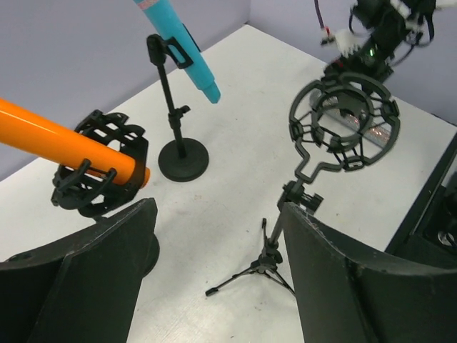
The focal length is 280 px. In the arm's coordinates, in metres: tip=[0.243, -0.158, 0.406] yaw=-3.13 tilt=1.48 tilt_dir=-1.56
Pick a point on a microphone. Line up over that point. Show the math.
Microphone: pixel (159, 11)
Where the gripper would land: (224, 315)
Gap right in the picture ≈ -0.086 m
Gap up in the picture ≈ 0.295 m
Picture right, in the arm's axes = (cos(yaw), sin(yaw)) = (cos(-3.13), sin(-3.13)) = (-1.000, -0.012)
Picture up, in the arm's axes = (-sin(yaw), cos(yaw)) = (0.012, -1.000)
Move = gap right × picture right + gap up × picture up = -0.086 × (-1.000, -0.012) + 0.295 × (0.012, -1.000) = (0.090, -0.294) m
New position = tip + move = (0.243, -0.158) + (0.090, -0.294) = (0.333, -0.452) m
Distance to move = √(0.090² + (-0.294)²) = 0.307 m
Already lined up (within 0.02 m)? 0.307 ≥ 0.02, so no
